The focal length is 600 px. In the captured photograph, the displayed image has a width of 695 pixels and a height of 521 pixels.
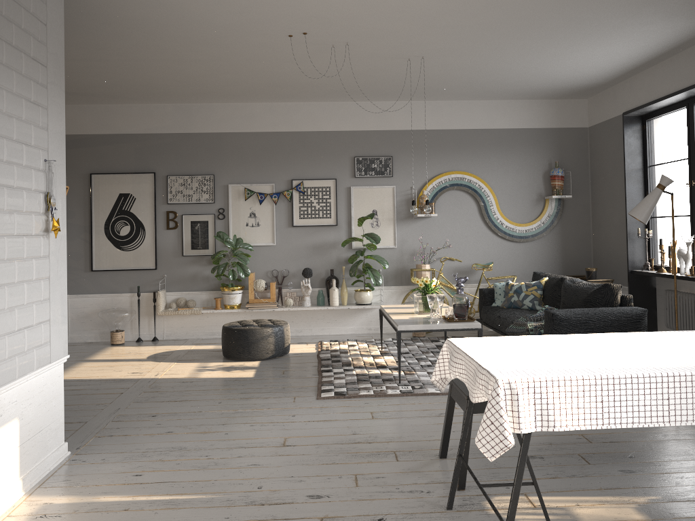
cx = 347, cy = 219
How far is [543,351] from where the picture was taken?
250cm

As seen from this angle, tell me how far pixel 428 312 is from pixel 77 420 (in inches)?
121

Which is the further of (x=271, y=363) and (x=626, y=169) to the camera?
(x=626, y=169)

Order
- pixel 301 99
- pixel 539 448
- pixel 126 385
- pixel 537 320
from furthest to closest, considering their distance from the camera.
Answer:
pixel 301 99
pixel 537 320
pixel 126 385
pixel 539 448

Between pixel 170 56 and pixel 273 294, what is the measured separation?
10.2ft

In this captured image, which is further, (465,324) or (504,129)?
(504,129)

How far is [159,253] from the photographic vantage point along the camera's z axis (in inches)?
300

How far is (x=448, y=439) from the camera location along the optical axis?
340 cm

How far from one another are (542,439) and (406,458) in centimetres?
89

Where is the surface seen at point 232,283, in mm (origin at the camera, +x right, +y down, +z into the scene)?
(-1421, 796, 7417)

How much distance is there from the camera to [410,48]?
558cm

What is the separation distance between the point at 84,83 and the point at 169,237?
2.11m

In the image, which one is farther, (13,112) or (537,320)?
(537,320)

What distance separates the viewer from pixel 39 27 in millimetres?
3336

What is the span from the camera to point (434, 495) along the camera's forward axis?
2936 millimetres

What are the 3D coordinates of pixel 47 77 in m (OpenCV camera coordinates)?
(-1.71, -0.81, 3.42)

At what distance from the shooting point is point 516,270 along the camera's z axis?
785 cm

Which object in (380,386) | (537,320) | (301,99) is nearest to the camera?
(380,386)

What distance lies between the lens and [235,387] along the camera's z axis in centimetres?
513

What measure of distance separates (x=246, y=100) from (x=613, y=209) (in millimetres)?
4732

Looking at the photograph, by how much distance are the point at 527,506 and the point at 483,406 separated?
484 millimetres

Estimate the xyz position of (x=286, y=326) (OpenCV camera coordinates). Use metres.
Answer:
(-0.65, 1.14, 6.40)

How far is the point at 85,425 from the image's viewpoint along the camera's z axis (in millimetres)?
4150
